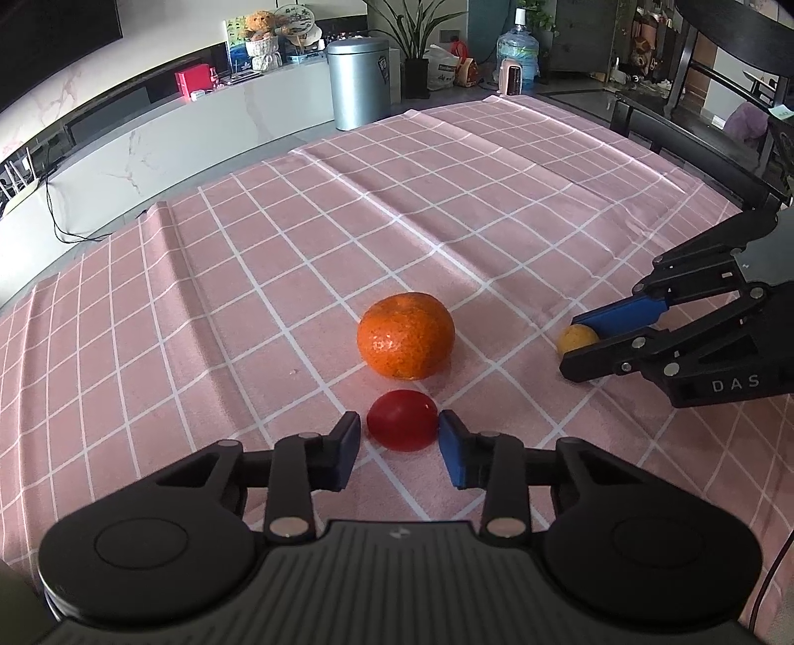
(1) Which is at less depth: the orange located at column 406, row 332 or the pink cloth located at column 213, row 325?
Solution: The nearer one is the orange.
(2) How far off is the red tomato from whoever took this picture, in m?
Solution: It's about 0.154 meters away.
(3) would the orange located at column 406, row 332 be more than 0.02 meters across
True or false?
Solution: true
